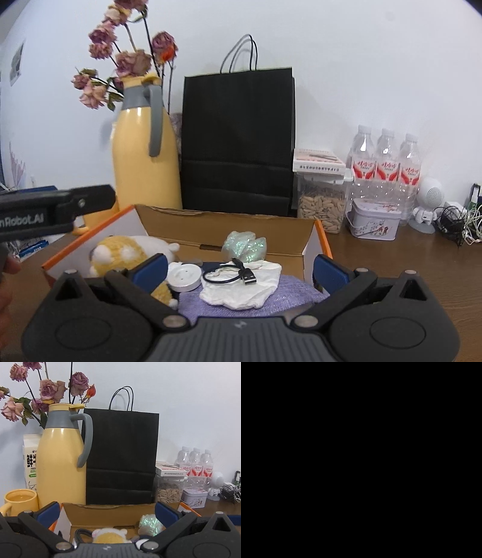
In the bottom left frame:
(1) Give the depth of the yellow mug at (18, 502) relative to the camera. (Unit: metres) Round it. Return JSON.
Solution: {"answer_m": 0.29}
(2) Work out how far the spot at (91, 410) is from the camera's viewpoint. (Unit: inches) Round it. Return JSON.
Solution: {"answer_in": 19}
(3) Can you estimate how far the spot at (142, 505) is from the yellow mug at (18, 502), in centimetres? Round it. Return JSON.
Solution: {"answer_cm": 31}
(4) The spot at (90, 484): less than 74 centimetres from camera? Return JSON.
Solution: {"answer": true}
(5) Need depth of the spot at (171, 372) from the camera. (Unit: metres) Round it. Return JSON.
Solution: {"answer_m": 0.57}
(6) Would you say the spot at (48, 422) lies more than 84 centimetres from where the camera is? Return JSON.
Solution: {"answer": false}
